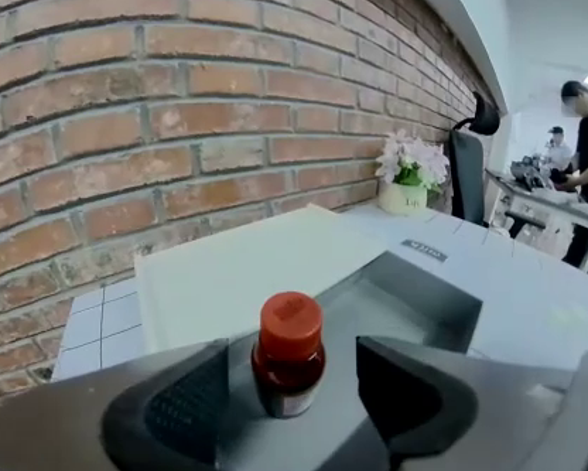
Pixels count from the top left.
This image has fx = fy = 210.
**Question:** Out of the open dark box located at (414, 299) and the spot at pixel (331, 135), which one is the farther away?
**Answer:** The spot at pixel (331, 135)

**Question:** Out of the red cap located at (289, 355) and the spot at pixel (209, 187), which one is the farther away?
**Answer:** The spot at pixel (209, 187)

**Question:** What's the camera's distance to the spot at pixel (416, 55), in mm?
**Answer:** 506 mm

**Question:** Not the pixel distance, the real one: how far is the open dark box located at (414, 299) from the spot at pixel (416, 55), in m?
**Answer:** 0.749 m

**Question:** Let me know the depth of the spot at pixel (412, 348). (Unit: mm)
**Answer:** 68 mm

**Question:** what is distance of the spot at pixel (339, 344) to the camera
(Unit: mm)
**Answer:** 194 mm

